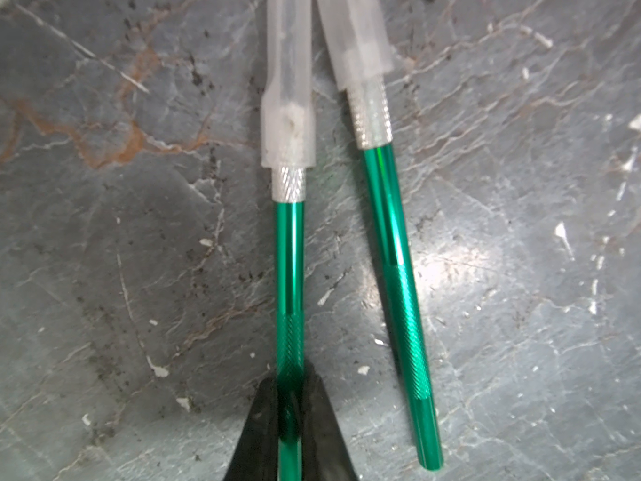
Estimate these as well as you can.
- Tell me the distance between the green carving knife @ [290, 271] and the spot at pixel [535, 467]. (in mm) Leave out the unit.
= 109
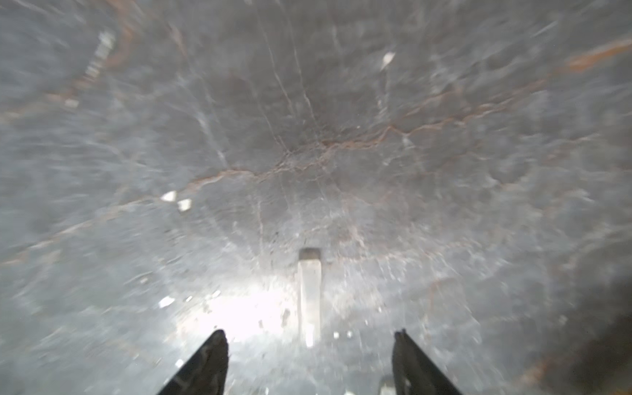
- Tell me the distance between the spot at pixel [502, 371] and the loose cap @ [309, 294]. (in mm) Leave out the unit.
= 137
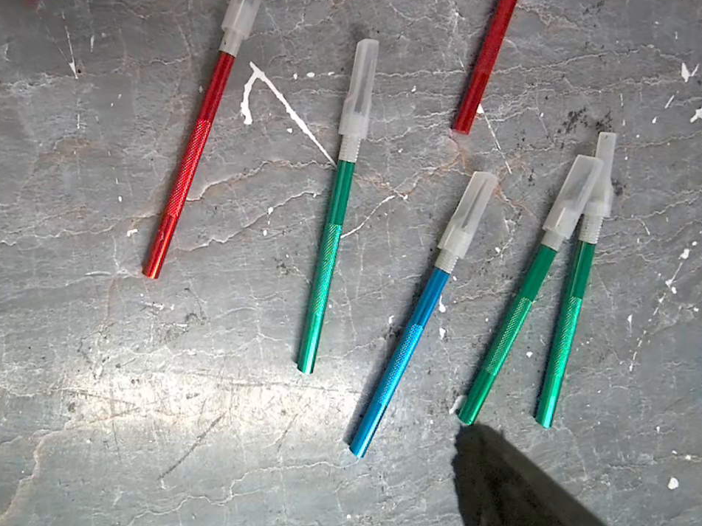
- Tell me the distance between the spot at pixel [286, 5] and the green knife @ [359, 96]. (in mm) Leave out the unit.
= 49
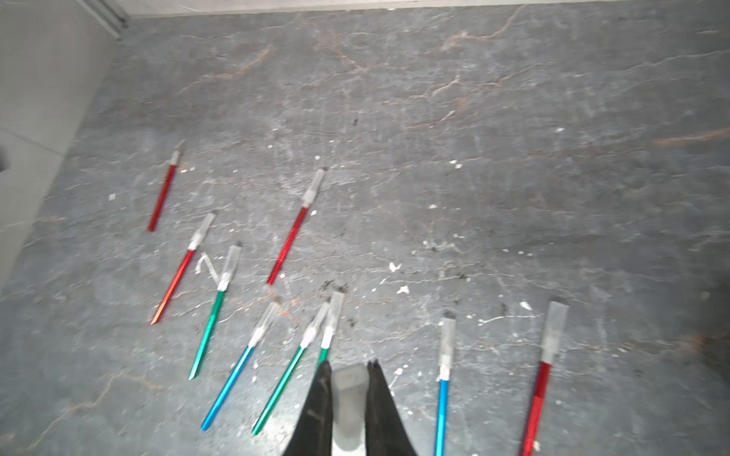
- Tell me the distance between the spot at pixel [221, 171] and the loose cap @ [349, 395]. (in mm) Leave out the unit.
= 347
